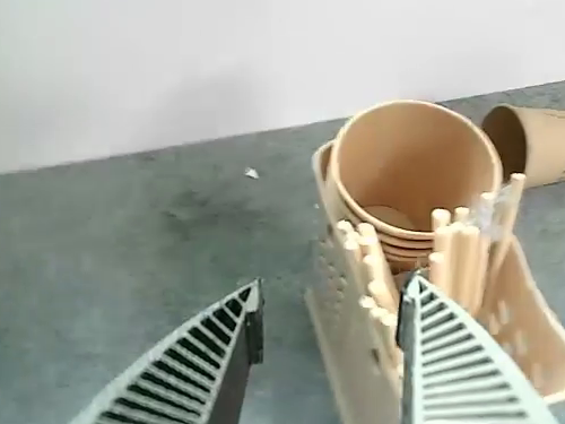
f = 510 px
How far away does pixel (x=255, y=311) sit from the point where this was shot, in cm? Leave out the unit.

12.2

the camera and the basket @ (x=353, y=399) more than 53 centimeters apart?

no

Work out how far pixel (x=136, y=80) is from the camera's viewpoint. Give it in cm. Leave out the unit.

43.1

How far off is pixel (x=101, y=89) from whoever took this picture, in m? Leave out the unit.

0.430

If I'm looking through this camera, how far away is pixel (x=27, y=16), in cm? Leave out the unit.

37.5

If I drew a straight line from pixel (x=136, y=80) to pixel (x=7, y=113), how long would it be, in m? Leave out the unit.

0.110

